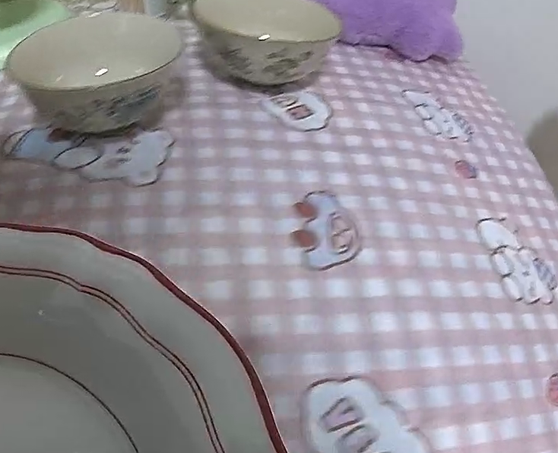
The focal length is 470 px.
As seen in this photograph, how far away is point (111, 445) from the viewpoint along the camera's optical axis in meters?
0.107

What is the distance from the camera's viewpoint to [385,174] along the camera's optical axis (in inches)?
14.22

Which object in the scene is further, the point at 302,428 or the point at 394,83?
the point at 394,83

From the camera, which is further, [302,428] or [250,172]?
[250,172]

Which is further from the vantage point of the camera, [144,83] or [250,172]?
[250,172]

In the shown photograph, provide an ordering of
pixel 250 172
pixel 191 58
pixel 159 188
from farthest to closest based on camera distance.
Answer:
pixel 191 58, pixel 250 172, pixel 159 188

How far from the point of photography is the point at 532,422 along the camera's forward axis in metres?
0.245

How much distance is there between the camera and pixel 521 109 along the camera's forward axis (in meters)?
0.703

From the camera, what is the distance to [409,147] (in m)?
0.392

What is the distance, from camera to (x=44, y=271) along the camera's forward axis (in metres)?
0.119

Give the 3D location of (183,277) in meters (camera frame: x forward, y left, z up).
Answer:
(0.264, 0.055, -0.029)

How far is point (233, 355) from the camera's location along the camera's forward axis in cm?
10.6

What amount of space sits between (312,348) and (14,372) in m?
0.166

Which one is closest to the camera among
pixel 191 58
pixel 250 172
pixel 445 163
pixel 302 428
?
pixel 302 428

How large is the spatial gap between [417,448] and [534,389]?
104mm

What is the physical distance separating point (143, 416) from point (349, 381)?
0.156 metres

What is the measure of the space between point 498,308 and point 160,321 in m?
0.260

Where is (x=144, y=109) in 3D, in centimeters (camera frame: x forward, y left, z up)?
(31.7, 9.0, 8.6)

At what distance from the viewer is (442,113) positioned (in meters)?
0.448

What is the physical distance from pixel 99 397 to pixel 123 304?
2.7 centimetres

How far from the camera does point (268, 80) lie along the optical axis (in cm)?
38.2

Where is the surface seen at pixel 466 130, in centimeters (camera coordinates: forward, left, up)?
(43.9, -18.7, 10.4)
